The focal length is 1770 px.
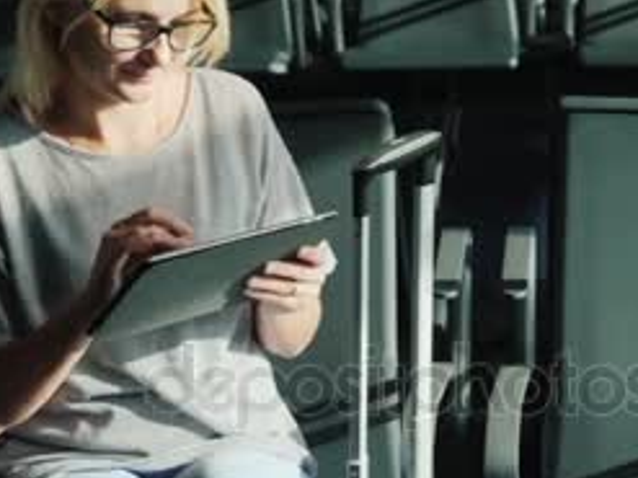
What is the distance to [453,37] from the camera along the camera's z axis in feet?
14.2

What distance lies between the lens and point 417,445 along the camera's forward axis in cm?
164

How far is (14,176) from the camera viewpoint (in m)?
1.77

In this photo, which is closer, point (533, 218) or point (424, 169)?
point (424, 169)

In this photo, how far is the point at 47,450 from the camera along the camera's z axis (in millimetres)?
1782

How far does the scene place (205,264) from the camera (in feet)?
4.70

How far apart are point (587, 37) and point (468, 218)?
0.56 metres

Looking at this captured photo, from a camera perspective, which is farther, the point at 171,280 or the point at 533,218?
the point at 533,218

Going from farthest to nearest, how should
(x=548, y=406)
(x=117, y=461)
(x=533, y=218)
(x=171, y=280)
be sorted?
(x=533, y=218) → (x=548, y=406) → (x=117, y=461) → (x=171, y=280)

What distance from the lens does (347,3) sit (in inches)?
192

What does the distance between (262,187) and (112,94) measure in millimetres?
183

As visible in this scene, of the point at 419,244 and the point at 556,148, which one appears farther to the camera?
the point at 556,148

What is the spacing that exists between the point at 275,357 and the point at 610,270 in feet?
1.36

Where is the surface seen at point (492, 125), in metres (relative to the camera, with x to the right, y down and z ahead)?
(0.47, -0.31, 4.75)

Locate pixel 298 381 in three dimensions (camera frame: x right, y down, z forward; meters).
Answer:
(-0.02, 0.17, 2.09)

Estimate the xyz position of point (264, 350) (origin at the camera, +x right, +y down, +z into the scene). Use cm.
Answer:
(-6, 12, 184)

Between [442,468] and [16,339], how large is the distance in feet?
3.09

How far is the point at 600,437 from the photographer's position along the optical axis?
2.08 m

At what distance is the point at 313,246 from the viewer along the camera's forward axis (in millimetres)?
1640

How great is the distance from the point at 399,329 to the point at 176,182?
48cm

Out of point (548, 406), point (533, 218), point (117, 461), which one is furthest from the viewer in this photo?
point (533, 218)

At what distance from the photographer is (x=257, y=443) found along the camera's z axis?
5.84 ft

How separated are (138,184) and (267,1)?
2.64 metres
